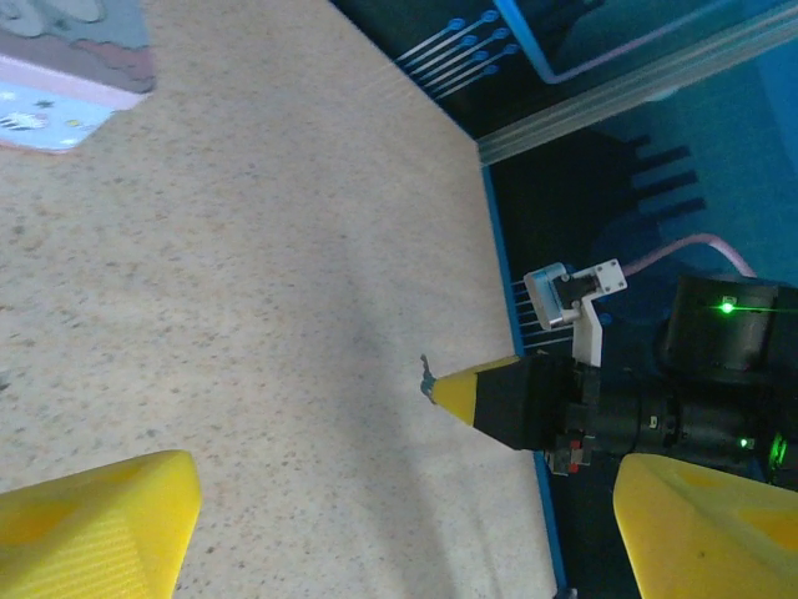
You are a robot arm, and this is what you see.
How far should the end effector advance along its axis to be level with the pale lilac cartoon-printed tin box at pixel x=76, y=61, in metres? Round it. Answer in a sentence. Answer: The remaining forward travel before the fingers are even with the pale lilac cartoon-printed tin box is 0.15 meters.
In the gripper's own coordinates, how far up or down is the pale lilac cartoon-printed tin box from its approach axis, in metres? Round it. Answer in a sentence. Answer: In the end effector frame, the vertical misalignment between the approach axis and the pale lilac cartoon-printed tin box is 0.07 meters up.
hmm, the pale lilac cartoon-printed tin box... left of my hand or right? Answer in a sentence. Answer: Horizontally, the pale lilac cartoon-printed tin box is offset from the gripper to the left.
